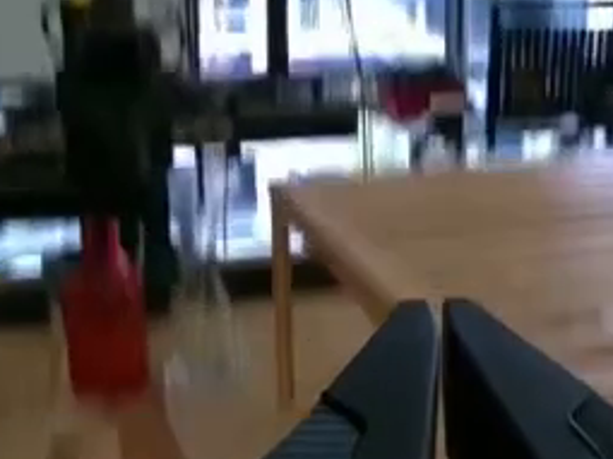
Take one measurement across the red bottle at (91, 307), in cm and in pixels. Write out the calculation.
Physical span ≈ 6.1 cm
Opposite edges: (60, 311), (143, 301)
Span in pixels = sqrt((143 - 60)^2 + (311 - 301)^2) = 84 px
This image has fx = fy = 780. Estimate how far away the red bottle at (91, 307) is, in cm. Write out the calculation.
Depth = focal length * physical span / span in pixels = 780 * 6.1 / 84 = 56.6 cm
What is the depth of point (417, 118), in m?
2.736
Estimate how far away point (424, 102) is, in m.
2.805
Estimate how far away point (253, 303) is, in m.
0.773
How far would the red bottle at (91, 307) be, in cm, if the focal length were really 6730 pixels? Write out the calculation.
Depth = focal length * physical span / span in pixels = 6730 * 6.1 / 84 = 488.7 cm
